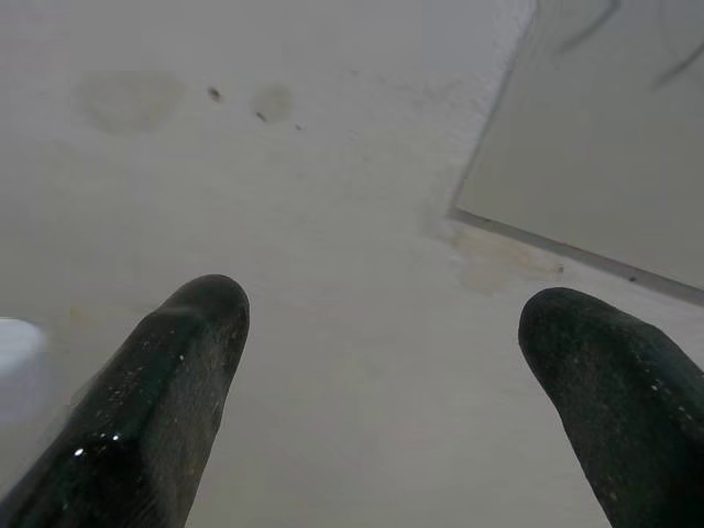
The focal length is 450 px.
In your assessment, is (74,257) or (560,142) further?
(74,257)

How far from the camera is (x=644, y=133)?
28.7 centimetres

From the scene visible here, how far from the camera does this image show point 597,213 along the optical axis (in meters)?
0.307

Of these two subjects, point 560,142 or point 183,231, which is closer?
point 560,142

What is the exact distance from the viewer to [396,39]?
28.5 centimetres

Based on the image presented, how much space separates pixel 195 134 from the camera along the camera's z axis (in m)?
0.316

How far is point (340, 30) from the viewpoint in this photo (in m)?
0.286

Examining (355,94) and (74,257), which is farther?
(74,257)

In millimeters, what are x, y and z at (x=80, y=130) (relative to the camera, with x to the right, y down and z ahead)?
(-200, -96, 321)

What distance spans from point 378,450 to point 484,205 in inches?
9.05

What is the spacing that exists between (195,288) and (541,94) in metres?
0.272

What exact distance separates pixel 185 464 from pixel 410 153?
268 millimetres

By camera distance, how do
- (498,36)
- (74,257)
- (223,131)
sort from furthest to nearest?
1. (74,257)
2. (223,131)
3. (498,36)

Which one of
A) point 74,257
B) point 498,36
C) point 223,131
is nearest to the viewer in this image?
point 498,36

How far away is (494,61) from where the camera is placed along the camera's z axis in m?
0.283

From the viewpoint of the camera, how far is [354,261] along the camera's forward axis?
0.337 m

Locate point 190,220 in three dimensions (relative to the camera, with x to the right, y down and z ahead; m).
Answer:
(-0.126, -0.032, 0.337)

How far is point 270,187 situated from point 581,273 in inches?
9.20

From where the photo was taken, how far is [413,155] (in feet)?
1.009

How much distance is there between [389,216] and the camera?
12.73 inches

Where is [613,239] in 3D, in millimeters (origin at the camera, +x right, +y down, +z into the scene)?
(179, -16, 311)

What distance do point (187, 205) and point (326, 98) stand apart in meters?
0.130

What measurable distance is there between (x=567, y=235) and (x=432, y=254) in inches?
3.71
